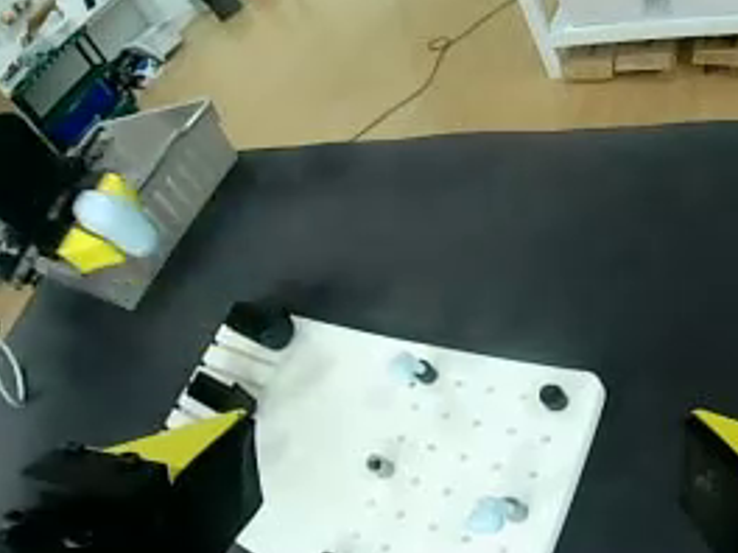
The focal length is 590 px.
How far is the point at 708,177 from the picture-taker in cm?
31.6

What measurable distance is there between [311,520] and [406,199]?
9.87 inches

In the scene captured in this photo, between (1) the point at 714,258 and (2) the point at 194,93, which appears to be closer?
(1) the point at 714,258

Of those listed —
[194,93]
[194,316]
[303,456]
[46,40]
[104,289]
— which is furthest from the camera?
[46,40]

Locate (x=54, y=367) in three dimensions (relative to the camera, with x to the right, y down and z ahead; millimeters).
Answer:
(-361, 108, 600)

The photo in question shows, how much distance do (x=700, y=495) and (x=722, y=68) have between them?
167.0cm

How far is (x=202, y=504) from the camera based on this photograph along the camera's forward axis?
92 millimetres

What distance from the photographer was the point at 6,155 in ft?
1.197

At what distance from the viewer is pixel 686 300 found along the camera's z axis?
280 millimetres

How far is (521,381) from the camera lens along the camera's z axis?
11.86 inches

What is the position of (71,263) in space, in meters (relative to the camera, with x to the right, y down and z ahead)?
(-0.195, -0.003, 0.350)

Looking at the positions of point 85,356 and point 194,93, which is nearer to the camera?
point 85,356

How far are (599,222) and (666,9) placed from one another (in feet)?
4.507

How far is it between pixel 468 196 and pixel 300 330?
0.154 metres

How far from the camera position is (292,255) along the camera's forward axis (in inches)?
19.23

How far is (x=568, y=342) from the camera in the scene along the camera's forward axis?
307 millimetres

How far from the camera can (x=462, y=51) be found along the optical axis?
6.910ft

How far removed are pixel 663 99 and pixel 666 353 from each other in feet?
4.628

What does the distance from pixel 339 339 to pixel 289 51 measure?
2922 millimetres

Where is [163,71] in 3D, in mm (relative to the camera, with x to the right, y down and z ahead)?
(-1622, -1493, 4136)

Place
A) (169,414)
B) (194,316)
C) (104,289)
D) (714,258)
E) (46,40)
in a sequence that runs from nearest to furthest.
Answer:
(714,258)
(169,414)
(194,316)
(104,289)
(46,40)

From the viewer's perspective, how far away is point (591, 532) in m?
0.239
